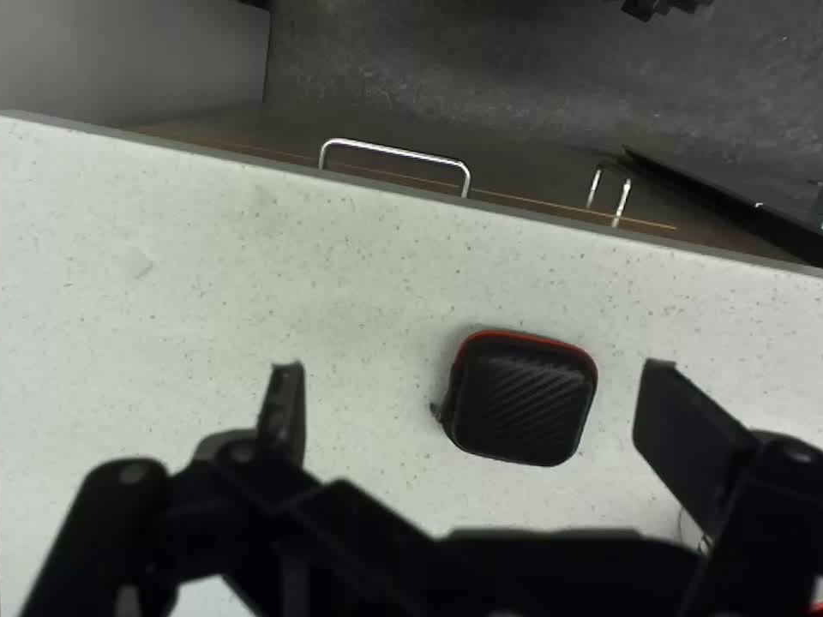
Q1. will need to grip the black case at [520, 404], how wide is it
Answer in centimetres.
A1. 7.6cm.

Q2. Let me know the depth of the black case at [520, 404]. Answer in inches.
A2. 13.2in.

